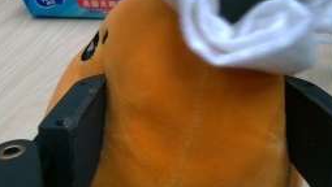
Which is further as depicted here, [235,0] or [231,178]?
[231,178]

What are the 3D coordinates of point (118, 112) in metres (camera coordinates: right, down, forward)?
(-0.014, 0.005, 0.084)

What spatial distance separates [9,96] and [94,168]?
197mm

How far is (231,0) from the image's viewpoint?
0.205ft

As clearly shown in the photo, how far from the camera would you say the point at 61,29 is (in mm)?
319

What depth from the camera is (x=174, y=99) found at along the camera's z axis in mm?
78

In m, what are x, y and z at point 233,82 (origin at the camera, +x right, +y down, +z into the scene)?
(0.018, -0.003, 0.076)

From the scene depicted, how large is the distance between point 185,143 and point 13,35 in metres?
0.30

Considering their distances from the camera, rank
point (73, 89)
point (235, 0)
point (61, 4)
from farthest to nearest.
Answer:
1. point (61, 4)
2. point (73, 89)
3. point (235, 0)

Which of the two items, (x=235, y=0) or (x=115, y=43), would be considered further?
(x=115, y=43)

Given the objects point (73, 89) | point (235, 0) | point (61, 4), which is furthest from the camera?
point (61, 4)

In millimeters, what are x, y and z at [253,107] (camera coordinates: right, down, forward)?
(24, 4, 78)

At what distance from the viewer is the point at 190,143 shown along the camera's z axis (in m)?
0.08

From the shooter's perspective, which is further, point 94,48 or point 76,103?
point 94,48

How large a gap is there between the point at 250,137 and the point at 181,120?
0.02 metres

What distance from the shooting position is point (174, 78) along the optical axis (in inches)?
3.05

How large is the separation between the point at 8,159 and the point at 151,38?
0.151ft

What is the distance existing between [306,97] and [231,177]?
3.4cm

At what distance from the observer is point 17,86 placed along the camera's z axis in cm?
25.2

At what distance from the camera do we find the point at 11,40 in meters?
0.30

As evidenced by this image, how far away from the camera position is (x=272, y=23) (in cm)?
6.1

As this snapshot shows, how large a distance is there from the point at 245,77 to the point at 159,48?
25mm

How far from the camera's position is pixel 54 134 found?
2.59 inches
